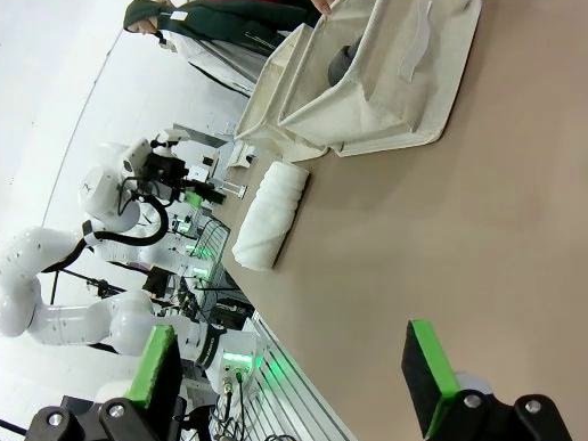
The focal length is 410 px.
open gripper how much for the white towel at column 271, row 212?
Roughly 3.2 inches
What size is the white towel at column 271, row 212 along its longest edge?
Roughly 8.2 inches
